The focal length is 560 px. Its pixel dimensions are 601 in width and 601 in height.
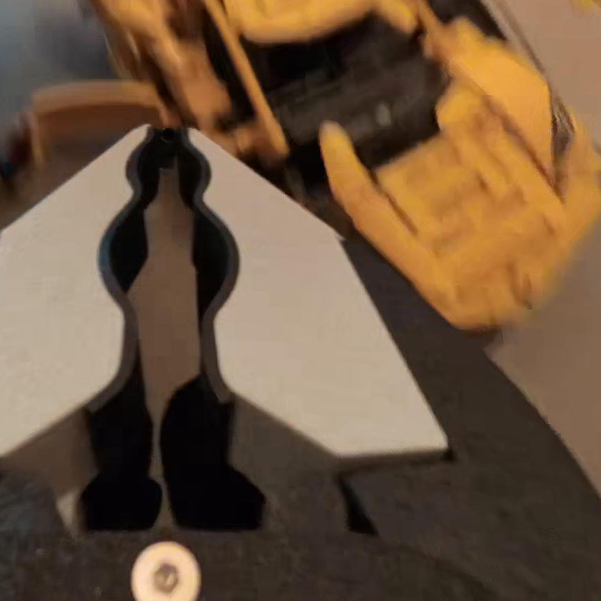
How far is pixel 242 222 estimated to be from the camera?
99mm

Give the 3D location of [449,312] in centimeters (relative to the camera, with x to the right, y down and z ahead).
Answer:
(4.4, 0.0, 19.8)

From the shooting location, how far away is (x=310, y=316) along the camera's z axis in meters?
0.09

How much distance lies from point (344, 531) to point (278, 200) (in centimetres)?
5.9

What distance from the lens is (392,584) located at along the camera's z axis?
0.190ft

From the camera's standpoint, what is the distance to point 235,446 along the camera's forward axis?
0.253 feet

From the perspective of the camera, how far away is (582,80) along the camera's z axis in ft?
0.89

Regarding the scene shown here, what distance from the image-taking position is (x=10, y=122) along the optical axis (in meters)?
0.23

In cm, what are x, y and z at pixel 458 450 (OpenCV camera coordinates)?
(1.6, 1.6, 7.4)

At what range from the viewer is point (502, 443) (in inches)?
2.98

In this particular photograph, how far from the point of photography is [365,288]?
91 mm

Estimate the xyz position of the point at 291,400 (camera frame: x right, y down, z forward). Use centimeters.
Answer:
(-0.2, 1.1, 7.5)

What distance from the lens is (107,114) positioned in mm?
220
